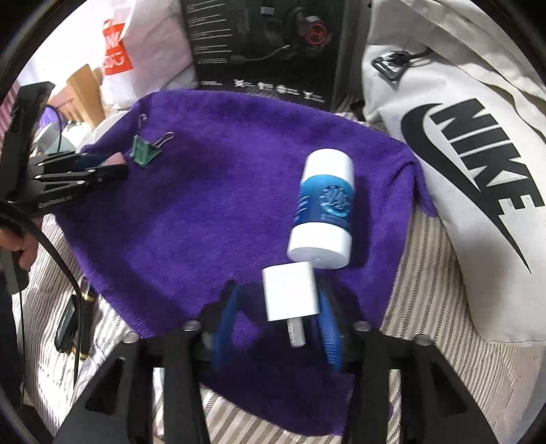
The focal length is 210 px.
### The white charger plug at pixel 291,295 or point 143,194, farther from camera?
Point 143,194

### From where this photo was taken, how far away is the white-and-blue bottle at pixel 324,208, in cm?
11.2 cm

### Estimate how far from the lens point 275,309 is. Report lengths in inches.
3.9 in

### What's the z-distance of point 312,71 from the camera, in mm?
178 mm

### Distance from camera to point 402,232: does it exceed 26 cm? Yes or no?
No

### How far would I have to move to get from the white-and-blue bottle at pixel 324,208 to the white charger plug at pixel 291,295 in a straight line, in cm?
5.0 cm

